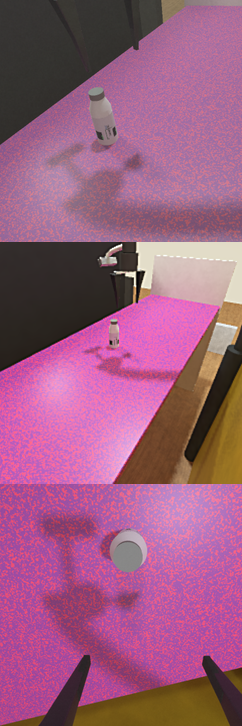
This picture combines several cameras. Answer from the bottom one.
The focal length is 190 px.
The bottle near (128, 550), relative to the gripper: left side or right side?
Left.
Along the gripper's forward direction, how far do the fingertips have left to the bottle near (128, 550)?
I'd say 7.5 centimetres.
